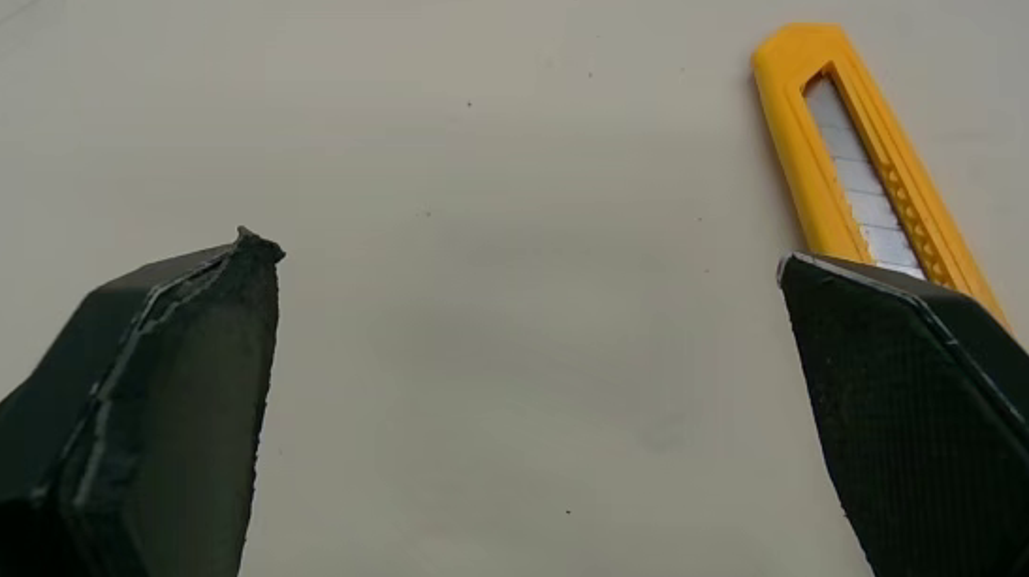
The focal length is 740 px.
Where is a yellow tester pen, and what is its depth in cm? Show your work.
Location: (868, 203)
Endpoints: (802, 227), (921, 162)
Size in pixels = √((921 − 802)² + (227 − 162)²) = 136 px
True size ≈ 3.3 cm
Distance = focal length × true size ÷ size in pixels = 740 × 3.3 ÷ 136 = 18.0 cm
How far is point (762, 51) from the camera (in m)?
0.209
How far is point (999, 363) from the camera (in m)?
0.064
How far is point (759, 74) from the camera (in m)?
0.207
